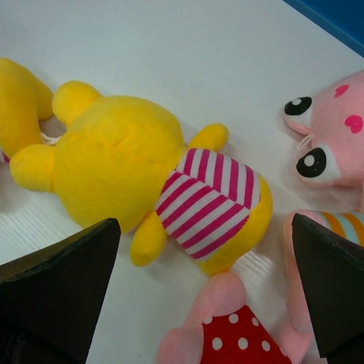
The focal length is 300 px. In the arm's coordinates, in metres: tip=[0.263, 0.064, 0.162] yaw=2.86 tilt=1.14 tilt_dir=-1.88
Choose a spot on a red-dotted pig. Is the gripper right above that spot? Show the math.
Red-dotted pig: pixel (233, 336)
Spot straight below the gripper: (201, 236)
Offset right in the picture ≈ 0.024 m
Offset up in the picture ≈ -0.071 m
Picture right, in the arm's axes = (cos(yaw), sin(yaw)) = (cos(2.86), sin(2.86)) = (-0.961, 0.278)
Picture up, in the arm's axes = (-sin(yaw), cos(yaw)) = (-0.278, -0.961)
Move = offset right · picture right + offset up · picture up = 0.024 · (-0.961, 0.278) + (-0.071) · (-0.278, -0.961) = (-0.003, 0.075) m
Goal = tip + move = (0.263, 0.064) + (-0.003, 0.075) = (0.260, 0.139) m
Distance to move = √((-0.003)² + 0.075²) = 0.075 m
Lined up (within 0.02 m)? 0.075 ≥ 0.02, so no
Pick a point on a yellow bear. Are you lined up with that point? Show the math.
Yellow bear: pixel (123, 168)
Spot straight below the gripper: (201, 236)
Offset right in the picture ≈ -0.056 m
Offset up in the picture ≈ 0.047 m
Picture right, in the arm's axes = (cos(yaw), sin(yaw)) = (cos(2.86), sin(2.86)) = (-0.961, 0.278)
Picture up, in the arm's axes = (-sin(yaw), cos(yaw)) = (-0.278, -0.961)
Move = offset right · picture right + offset up · picture up = -0.056 · (-0.961, 0.278) + 0.047 · (-0.278, -0.961) = (0.041, -0.061) m
Goal = tip + move = (0.263, 0.064) + (0.041, -0.061) = (0.304, 0.003) m
Distance to move = √(0.041² + (-0.061)²) = 0.073 m
Lined up (within 0.02 m)? 0.073 ≥ 0.02, so no
